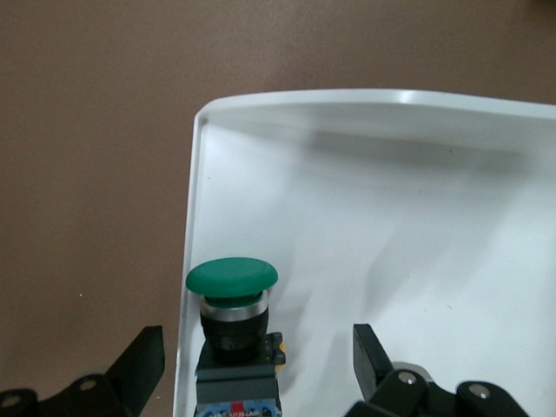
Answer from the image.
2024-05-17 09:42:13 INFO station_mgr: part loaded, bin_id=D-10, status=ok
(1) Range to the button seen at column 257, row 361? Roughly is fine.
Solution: 5 in
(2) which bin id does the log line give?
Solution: the bin id in the log is D-10.
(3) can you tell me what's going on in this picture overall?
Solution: a white tray with raised edges sits on a plain brown surface. a push button with a green mushroom-shaped cap is near the tray's left side, and two black gripper fingers come in from the bottom of the view.
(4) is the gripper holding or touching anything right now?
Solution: nothing, it looks open and empty
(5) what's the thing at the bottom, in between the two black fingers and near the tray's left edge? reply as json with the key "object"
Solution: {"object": "green push button"}
